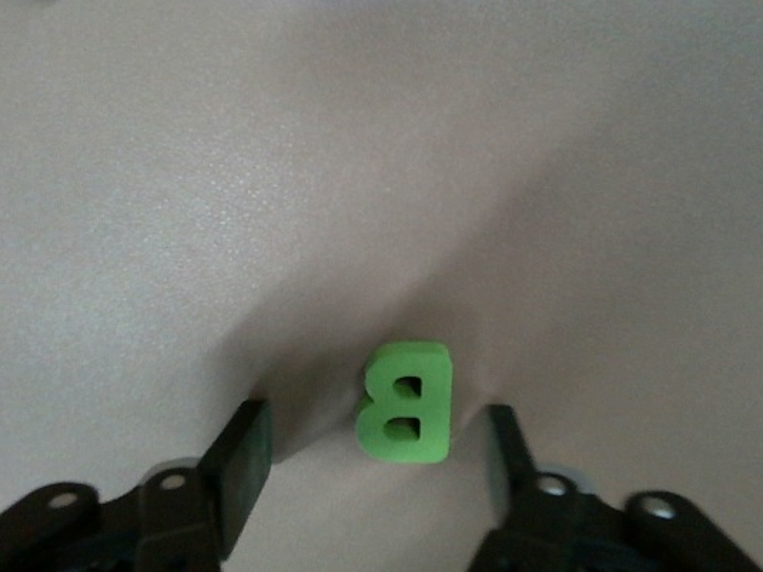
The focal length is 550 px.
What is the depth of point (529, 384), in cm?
15.1
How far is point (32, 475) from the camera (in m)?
0.154
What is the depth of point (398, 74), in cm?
13.4
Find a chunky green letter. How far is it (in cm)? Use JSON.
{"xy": [405, 408], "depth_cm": 14.3}
